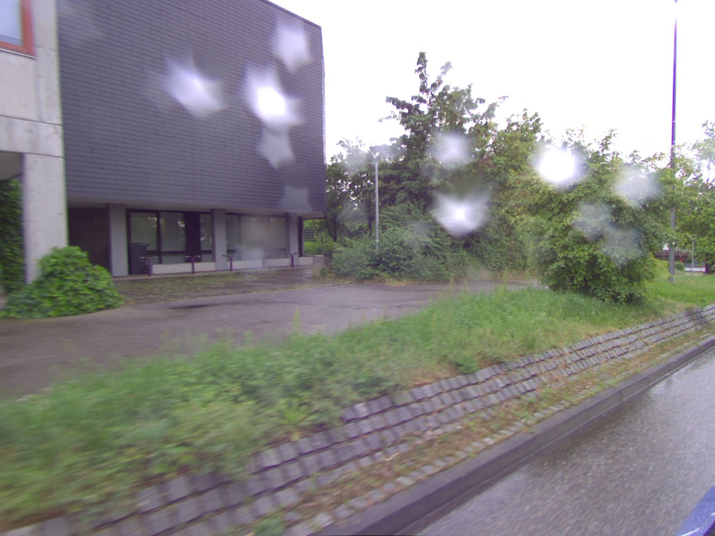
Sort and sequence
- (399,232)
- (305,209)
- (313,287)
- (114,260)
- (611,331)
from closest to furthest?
(611,331) < (313,287) < (399,232) < (114,260) < (305,209)

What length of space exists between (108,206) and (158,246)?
353 cm

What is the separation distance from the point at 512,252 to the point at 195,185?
13.4m

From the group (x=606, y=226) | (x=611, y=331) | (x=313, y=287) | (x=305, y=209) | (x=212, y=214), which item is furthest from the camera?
(x=305, y=209)

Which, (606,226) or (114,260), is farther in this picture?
(114,260)

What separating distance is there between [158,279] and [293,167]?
7324 mm

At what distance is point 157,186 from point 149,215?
4.72m

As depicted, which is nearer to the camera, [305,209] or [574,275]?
[574,275]

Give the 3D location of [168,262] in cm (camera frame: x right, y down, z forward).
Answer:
(-694, -18, 1660)

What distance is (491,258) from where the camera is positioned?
60.3ft

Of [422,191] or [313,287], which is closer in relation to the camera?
[313,287]

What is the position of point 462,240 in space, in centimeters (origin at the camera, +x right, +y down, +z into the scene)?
(410, -105, 1710)

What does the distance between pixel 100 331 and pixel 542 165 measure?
27.3 ft

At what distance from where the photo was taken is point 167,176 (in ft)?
47.5

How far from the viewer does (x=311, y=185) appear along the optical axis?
62.6ft

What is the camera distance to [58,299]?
7.12m

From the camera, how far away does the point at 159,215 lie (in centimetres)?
1843

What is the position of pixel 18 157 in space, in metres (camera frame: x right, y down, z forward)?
(-5.57, -1.75, 7.48)

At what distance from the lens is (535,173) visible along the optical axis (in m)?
9.51

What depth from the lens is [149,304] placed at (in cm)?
804

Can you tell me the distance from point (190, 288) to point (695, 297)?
1211 centimetres

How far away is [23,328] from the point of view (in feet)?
19.6

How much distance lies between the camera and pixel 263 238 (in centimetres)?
2223
